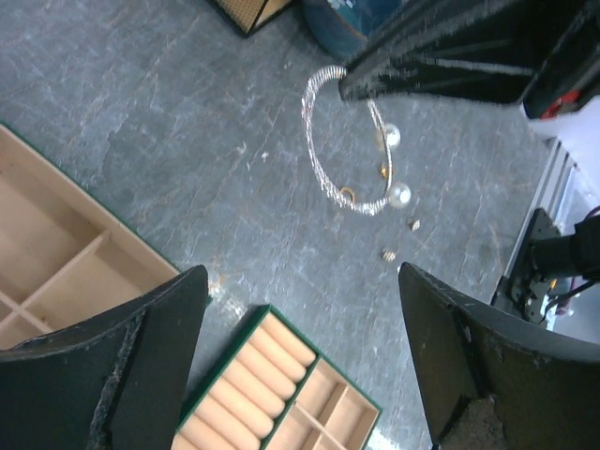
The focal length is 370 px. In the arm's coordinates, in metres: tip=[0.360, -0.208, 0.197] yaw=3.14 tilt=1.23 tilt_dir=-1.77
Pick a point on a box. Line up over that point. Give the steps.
Box: pixel (274, 394)
Going straight down, the gripper lands at: (198, 306)
Gap right in the image ≈ 0.064 m
Gap up in the image ≈ -0.070 m
Image right, in the arm's axes = (cos(yaw), sin(yaw)) = (cos(3.14), sin(3.14)) = (-1.000, 0.002)
Image up, in the arm's axes = (-sin(yaw), cos(yaw)) = (-0.002, -1.000)
Move = gap right × image right + gap up × image up = 0.064 × (-1.000, 0.002) + (-0.070) × (-0.002, -1.000) = (-0.064, 0.070) m
Goal = tip + move = (0.360, -0.208) + (-0.064, 0.070) = (0.296, -0.138) m
Distance to move = √((-0.064)² + 0.070²) = 0.095 m
Lined up before the move (within 0.02 m)? 0.095 ≥ 0.02, so no
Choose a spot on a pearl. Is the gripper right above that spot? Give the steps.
Pearl: pixel (398, 194)
Going straight down, the gripper lands at: (198, 306)
Gap right in the image ≈ 0.234 m
Gap up in the image ≈ 0.145 m
Image right, in the arm's axes = (cos(yaw), sin(yaw)) = (cos(3.14), sin(3.14)) = (-1.000, 0.002)
Image up, in the arm's axes = (-sin(yaw), cos(yaw)) = (-0.002, -1.000)
Move = gap right × image right + gap up × image up = 0.234 × (-1.000, 0.002) + 0.145 × (-0.002, -1.000) = (-0.234, -0.145) m
Goal = tip + move = (0.360, -0.208) + (-0.234, -0.145) = (0.126, -0.353) m
Distance to move = √((-0.234)² + (-0.145)²) = 0.275 m
Lined up (within 0.02 m)? 0.275 ≥ 0.02, so no
